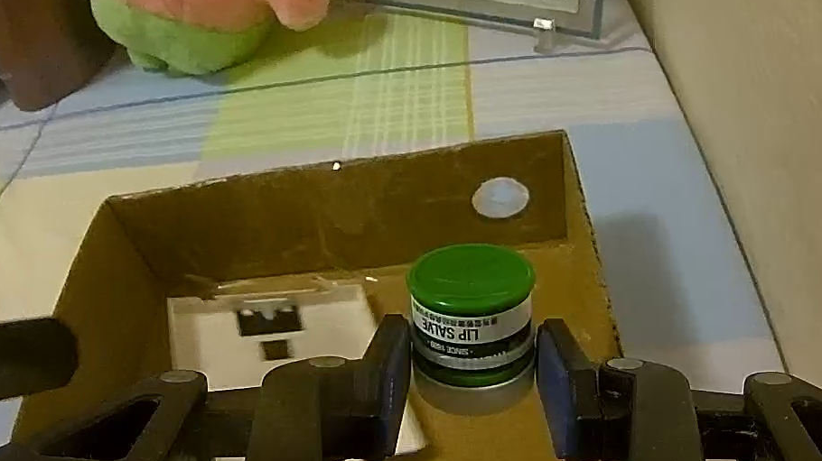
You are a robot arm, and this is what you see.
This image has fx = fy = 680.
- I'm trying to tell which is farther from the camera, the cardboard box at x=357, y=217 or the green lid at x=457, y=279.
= cardboard box
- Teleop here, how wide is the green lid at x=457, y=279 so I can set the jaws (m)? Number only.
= 0.027
